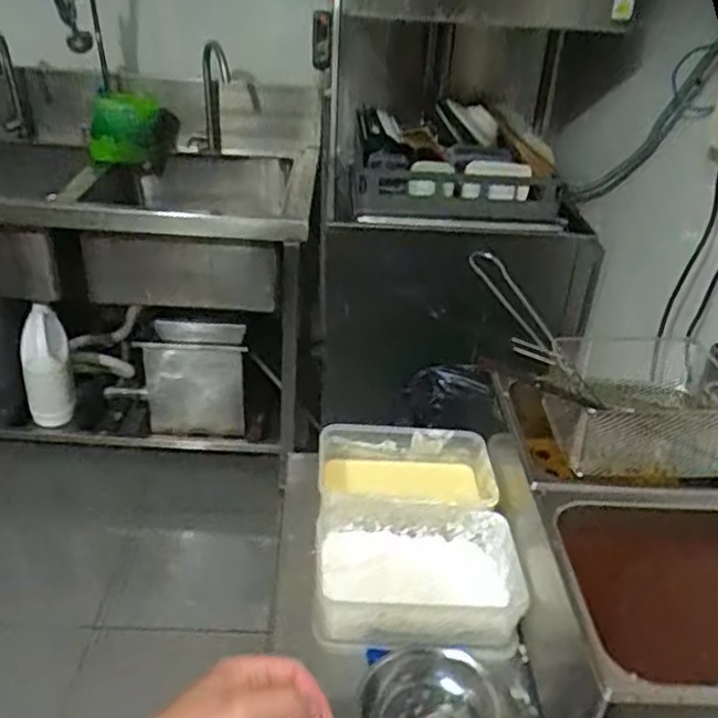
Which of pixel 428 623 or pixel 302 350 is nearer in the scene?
pixel 428 623

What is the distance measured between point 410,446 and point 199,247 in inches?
37.21

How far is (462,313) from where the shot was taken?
1.921 metres

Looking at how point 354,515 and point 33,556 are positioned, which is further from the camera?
point 33,556

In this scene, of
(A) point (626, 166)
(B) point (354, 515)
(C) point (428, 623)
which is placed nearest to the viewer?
(C) point (428, 623)

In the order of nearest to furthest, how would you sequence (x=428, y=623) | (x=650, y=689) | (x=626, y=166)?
(x=650, y=689), (x=428, y=623), (x=626, y=166)

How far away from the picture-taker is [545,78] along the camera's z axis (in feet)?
6.984

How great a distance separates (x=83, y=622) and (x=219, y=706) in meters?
1.426

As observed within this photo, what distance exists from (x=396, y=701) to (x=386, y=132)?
65.31 inches

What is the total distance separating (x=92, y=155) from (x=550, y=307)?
162.1 cm

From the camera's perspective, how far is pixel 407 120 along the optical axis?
251.5 centimetres

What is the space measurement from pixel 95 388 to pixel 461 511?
150.1 cm

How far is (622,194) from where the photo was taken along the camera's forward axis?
176.7cm

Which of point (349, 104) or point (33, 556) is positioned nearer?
point (33, 556)

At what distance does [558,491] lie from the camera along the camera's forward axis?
852 millimetres

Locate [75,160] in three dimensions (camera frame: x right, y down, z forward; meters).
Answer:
(-1.031, -0.721, 2.565)

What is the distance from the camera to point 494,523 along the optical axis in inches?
37.22

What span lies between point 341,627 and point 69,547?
119.3 centimetres

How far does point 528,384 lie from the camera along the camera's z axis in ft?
3.413

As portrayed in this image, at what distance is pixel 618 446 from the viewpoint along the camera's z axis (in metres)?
0.908

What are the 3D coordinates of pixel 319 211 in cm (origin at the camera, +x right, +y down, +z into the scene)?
(-10.6, -39.8, 190.3)

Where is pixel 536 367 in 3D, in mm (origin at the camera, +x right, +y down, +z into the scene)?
(264, 12, 1048)

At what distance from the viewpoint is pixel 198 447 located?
203.8 centimetres
